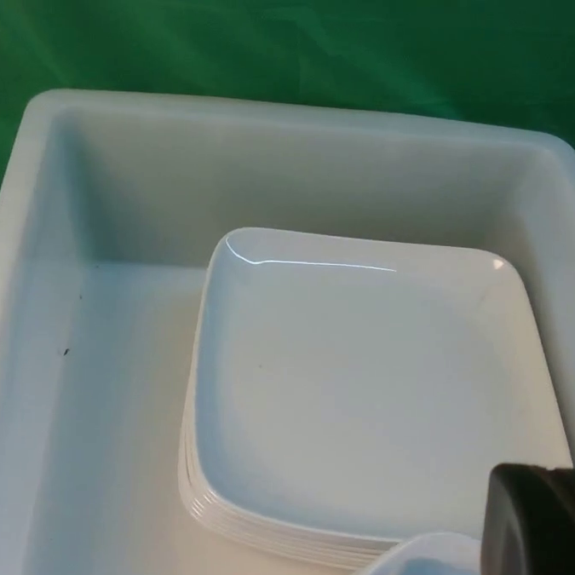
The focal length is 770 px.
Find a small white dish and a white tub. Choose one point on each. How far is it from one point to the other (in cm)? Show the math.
Small white dish: pixel (372, 393), depth ≈ 50.6 cm
White tub: pixel (46, 526), depth ≈ 49.2 cm
Difference in the image plane ≈ 22.7 cm
Depth difference = 50.6 - 49.2 = 1.4 cm
Total distance = √(difference in the image plane² + depth difference²) = √(22.7² + 1.4²) = 22.7 cm
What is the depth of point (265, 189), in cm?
59.4
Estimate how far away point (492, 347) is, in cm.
53.8
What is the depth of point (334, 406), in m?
0.497
